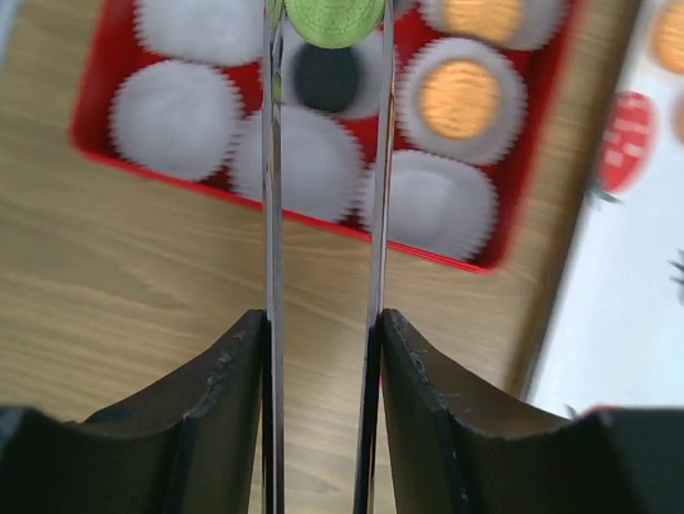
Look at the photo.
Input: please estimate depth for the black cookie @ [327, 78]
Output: 30.9cm
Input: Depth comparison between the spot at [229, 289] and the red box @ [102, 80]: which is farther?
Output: The spot at [229, 289]
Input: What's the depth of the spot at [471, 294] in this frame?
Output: 33.1cm
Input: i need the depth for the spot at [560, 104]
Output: 33.0cm
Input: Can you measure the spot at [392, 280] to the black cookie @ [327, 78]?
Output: 13.5cm
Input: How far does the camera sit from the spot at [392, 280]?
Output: 32.9cm
